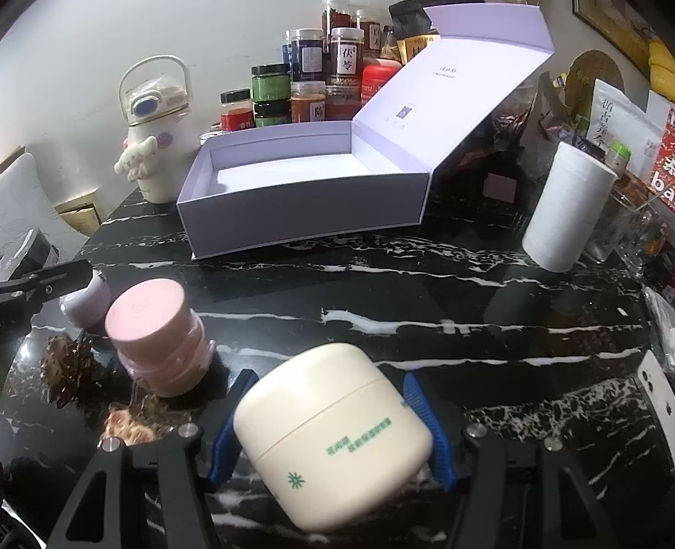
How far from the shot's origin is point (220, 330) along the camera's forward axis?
179 mm

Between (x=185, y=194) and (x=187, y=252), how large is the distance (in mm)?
56

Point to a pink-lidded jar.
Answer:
(155,336)

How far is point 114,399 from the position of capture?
13.0 cm

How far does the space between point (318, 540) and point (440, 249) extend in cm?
24.4

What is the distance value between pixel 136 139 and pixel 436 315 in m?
0.36

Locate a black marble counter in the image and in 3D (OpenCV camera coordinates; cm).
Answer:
(425, 276), at (7.2, 0.1, 22.3)

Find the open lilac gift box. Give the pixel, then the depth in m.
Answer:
(306,212), 0.235 m

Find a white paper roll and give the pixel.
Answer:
(567, 208)

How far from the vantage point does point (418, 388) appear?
9.5 centimetres

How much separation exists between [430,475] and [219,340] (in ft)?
0.50

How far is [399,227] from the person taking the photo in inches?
10.81

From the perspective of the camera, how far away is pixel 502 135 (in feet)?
1.15

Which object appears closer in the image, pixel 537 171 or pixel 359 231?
pixel 359 231

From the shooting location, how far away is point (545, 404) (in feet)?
0.45

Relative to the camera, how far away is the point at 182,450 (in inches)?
2.27

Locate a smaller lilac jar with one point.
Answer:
(88, 299)

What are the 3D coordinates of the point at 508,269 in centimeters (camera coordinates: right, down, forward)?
(16.6, -0.9, 23.8)

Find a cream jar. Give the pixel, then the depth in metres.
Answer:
(334, 432), 0.063 metres

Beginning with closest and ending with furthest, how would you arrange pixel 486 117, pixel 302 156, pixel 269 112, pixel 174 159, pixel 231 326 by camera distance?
pixel 231 326
pixel 486 117
pixel 174 159
pixel 302 156
pixel 269 112

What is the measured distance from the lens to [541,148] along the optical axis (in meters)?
0.27

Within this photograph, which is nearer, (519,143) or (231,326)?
(231,326)

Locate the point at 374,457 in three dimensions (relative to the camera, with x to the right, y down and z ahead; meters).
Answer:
(0.010, 0.045, 0.059)
